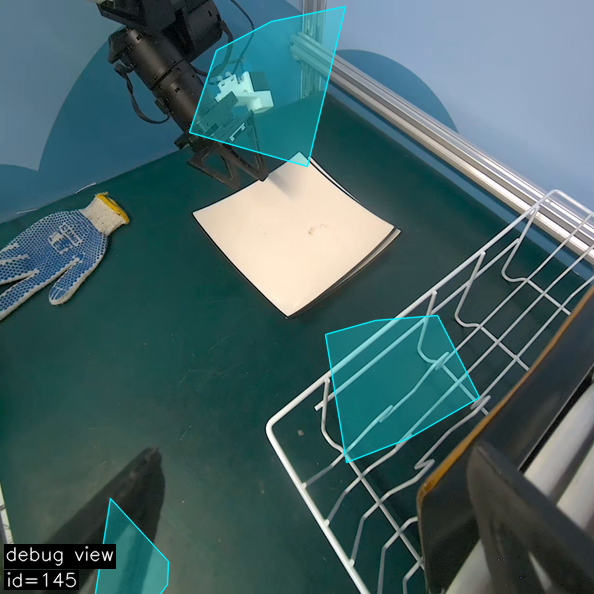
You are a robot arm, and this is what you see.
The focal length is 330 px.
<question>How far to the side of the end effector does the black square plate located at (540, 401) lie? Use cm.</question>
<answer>right 13.6 cm</answer>
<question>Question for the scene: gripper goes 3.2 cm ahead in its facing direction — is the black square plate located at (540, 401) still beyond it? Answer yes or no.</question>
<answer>yes</answer>
